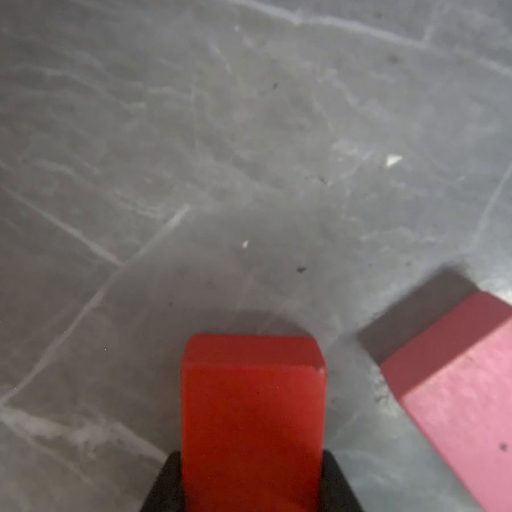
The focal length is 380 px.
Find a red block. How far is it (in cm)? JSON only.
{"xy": [250, 381], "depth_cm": 7.8}
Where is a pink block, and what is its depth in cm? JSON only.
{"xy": [478, 383], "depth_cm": 7.6}
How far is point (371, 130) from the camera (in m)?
0.08
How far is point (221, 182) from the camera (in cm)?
8.6
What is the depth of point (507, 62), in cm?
7.8
